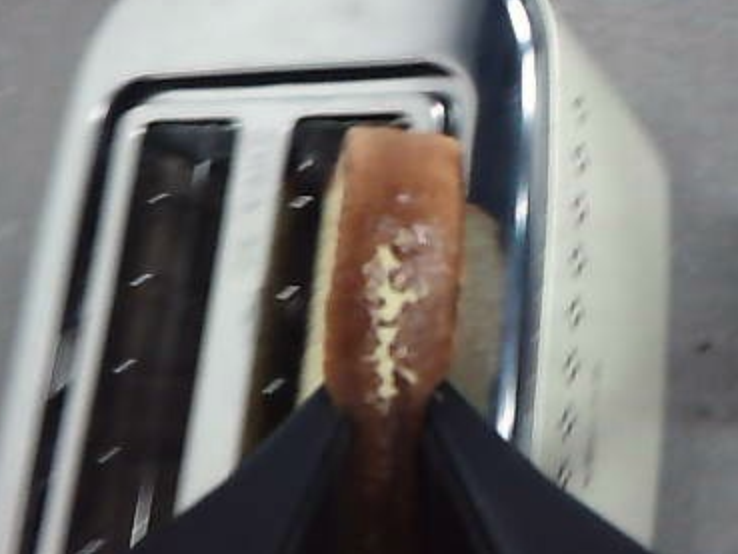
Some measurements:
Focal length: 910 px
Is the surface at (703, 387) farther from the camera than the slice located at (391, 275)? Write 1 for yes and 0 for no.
1
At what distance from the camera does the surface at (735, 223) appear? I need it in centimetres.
35.7 cm
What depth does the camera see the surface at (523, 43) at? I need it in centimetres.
21.7 cm
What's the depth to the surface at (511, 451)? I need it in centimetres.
10.4 cm
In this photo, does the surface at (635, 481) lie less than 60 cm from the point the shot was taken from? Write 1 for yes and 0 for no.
1
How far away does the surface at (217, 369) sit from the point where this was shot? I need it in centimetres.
24.5 cm
